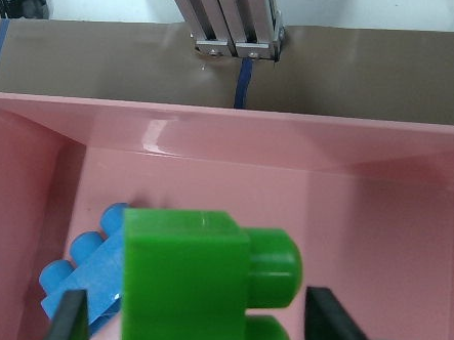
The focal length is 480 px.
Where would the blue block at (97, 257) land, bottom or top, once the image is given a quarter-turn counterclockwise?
bottom
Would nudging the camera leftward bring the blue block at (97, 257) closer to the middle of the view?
yes
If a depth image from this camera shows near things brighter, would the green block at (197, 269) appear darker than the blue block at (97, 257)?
no
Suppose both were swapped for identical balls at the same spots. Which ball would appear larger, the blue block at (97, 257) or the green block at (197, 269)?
the green block
